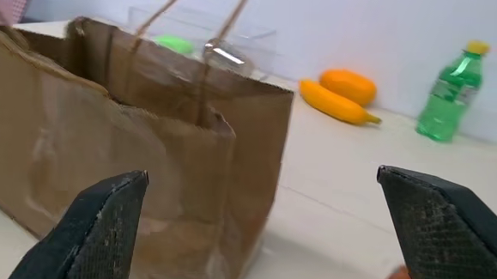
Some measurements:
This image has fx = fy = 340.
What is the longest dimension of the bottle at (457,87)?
It measures roughly 161 mm.
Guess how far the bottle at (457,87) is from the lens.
Approximately 523 mm.
